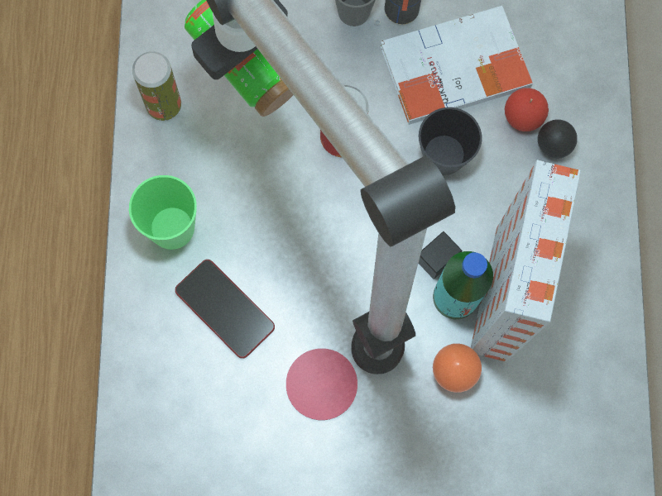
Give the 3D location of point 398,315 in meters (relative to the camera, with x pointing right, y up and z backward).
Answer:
(0.076, -0.076, -1.266)

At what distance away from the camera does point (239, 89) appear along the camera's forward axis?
4.532 feet

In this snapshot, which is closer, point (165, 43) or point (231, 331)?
point (231, 331)

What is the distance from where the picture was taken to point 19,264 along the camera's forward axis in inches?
95.55

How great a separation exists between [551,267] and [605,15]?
22.88 inches

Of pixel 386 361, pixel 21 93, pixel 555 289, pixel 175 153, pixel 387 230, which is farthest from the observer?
pixel 21 93

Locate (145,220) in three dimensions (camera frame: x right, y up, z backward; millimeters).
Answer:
(-261, 39, -1572)

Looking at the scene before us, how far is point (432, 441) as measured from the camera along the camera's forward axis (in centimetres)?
153.9

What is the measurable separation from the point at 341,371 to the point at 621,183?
0.495 meters

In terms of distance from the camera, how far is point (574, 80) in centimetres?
167.6

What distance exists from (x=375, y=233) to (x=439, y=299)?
0.147m

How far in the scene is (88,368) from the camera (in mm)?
2373

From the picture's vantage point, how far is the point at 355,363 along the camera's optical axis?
156.4cm

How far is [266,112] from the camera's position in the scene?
1.389 metres

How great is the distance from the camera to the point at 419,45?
65.64 inches

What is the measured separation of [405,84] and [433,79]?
43 mm

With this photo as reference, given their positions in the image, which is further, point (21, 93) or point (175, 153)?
point (21, 93)
